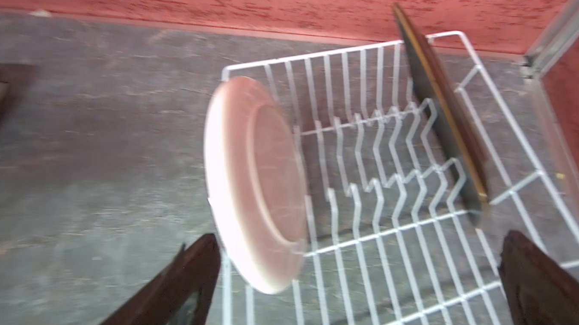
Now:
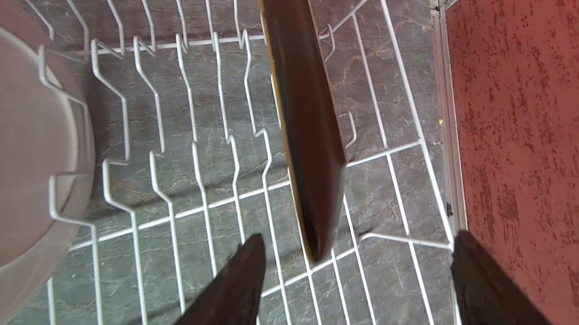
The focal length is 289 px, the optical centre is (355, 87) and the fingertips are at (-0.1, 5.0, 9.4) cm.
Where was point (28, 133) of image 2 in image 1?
[292, 175]
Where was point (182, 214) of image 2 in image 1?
[366, 237]
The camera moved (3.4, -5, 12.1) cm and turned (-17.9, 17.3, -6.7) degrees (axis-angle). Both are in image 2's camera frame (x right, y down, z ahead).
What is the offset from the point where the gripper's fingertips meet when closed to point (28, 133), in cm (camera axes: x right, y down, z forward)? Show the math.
Match in image 1: (292, 175)
Lens distortion: small
Corrected for the turn = (292, 175) rotated by (17.9, -17.3, 6.7) degrees = (190, 73)
Parallax in x = 190 - 28 = 162 px
Pixels from centre = 190 - 355 = -165 px
Depth = (focal length · move right - pixels from centre · move ahead) / parallax = (289 · 3.4 - (-165) · 12.1) / 162 = (982.6 - (-1996.5)) / 162 = 2979.1 / 162 = 18.4 cm
Right of the camera ≈ -20.9 cm
Down from the camera ≈ 2.8 cm
From the fingertips = (right, down, depth) - fingertips = (-20.9, 2.8, 18.4) - (-0.1, 5.0, 9.4) = (-20.8, -2.2, 9.0) cm
Between the fingers? no
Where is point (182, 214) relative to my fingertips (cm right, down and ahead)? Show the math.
Match in image 1: (366, 237)
Lens distortion: small
Corrected for the turn = (366, 237) rotated by (17.9, -17.3, 6.7) degrees = (268, 134)
Parallax in x = 268 - 182 = 86 px
Pixels from centre = 268 - 355 = -87 px
Depth = (focal length · move right - pixels from centre · move ahead) / parallax = (289 · 3.4 - (-87) · 12.1) / 86 = (982.6 - (-1052.7)) / 86 = 2035.3 / 86 = 23.7 cm
Right of the camera ≈ -14.3 cm
Down from the camera ≈ 9.7 cm
From the fingertips = (right, down, depth) - fingertips = (-14.3, 9.7, 23.7) - (-0.1, 5.0, 9.4) = (-14.2, 4.7, 14.3) cm
Between the fingers? no
